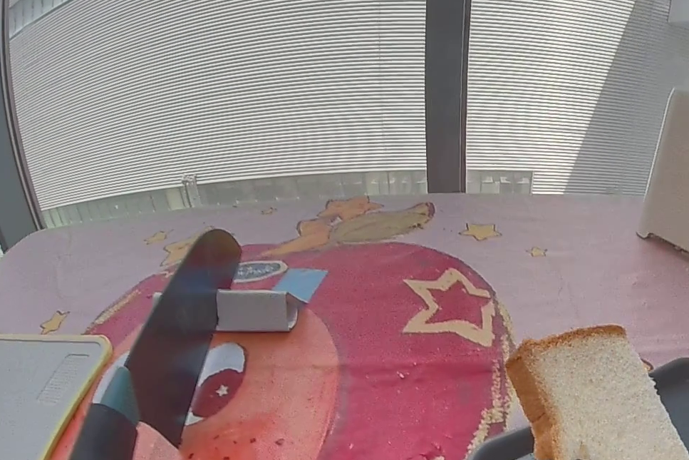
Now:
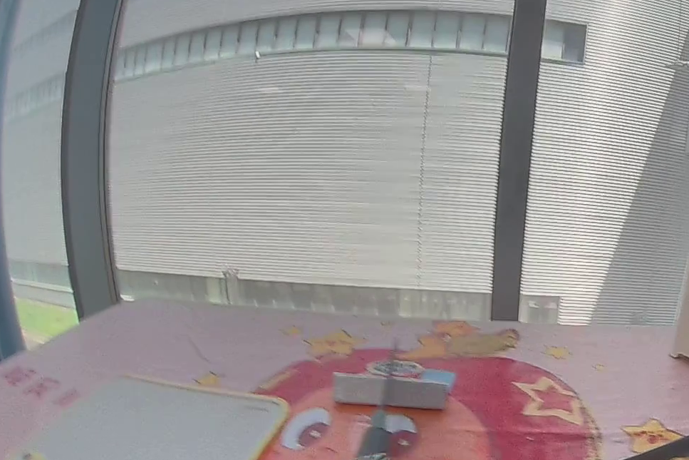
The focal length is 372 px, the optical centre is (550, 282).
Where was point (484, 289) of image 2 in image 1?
[418, 161]
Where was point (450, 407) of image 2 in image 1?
[302, 326]
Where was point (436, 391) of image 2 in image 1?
[278, 304]
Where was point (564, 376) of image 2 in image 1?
[482, 267]
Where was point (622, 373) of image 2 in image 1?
[567, 261]
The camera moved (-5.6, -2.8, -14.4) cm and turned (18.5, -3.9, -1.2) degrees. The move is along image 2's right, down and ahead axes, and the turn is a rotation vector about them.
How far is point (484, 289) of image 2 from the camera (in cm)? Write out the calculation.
Match in image 1: (418, 161)
Lens distortion: too large to triangulate
Depth by eye: about 96.3 cm
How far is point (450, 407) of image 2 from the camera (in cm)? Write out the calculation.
Match in image 1: (302, 326)
Lens distortion: too large to triangulate
Depth by eye: about 36.2 cm
